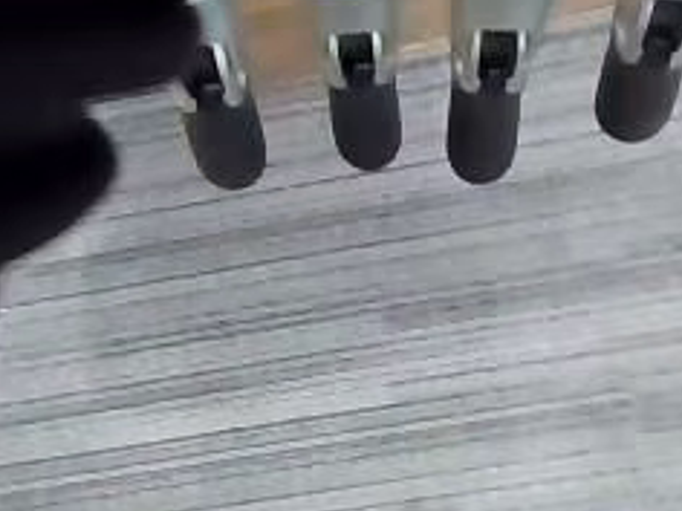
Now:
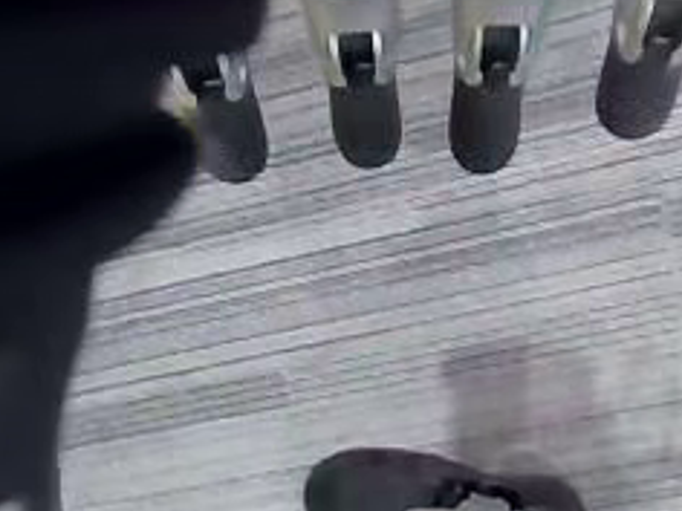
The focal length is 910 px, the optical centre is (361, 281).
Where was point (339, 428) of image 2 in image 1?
out of view
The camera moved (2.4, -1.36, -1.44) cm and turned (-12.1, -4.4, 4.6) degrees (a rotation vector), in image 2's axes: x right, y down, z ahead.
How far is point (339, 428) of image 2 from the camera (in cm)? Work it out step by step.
Same point in image 1: out of view, so can't triangulate
Estimated depth ≈ 63.2 cm
